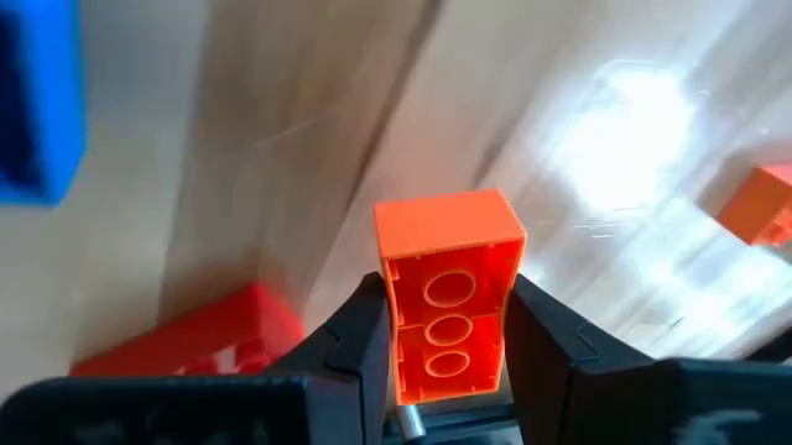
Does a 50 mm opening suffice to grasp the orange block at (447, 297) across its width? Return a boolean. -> true
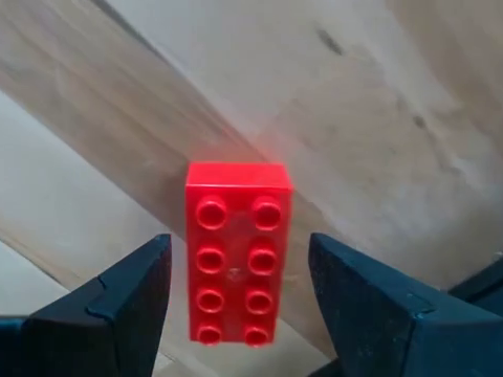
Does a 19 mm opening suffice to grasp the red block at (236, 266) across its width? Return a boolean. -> false
